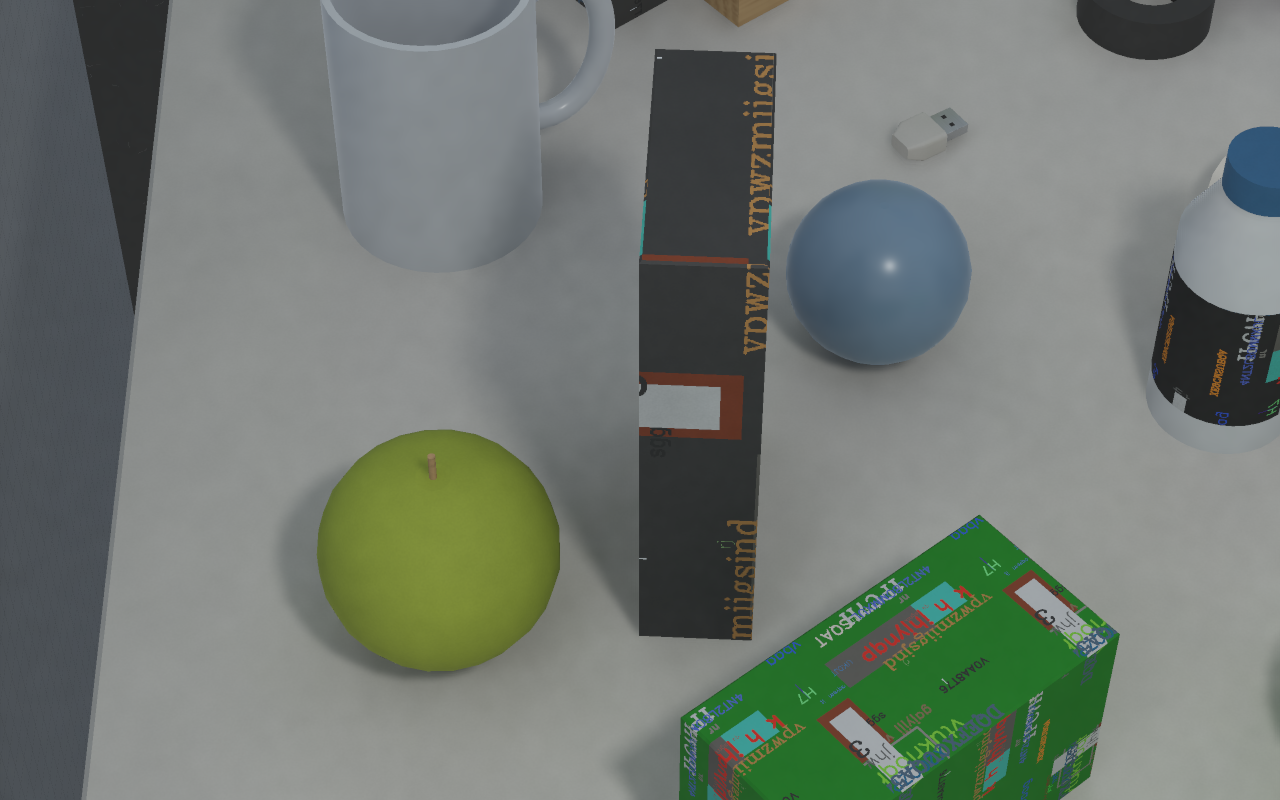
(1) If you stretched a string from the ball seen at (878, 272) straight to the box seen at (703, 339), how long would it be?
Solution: They're about 161 mm apart.
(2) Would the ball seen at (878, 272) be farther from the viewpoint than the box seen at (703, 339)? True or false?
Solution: True
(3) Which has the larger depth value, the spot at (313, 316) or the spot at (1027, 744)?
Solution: That would be the spot at (313, 316).
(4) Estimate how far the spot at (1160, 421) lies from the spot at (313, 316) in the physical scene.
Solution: That's roughly 313 mm.
